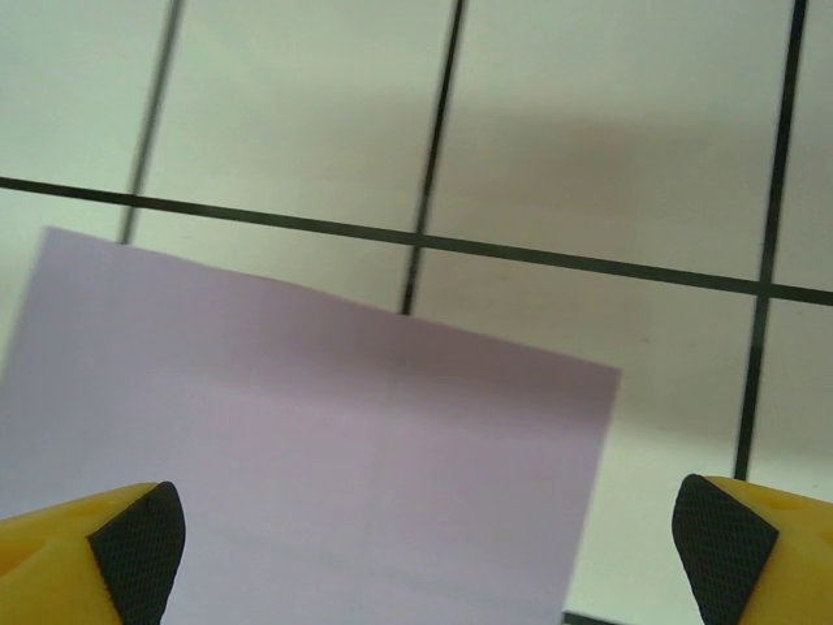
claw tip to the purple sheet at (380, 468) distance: 0.063 metres.
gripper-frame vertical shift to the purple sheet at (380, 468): 0.036 metres down.
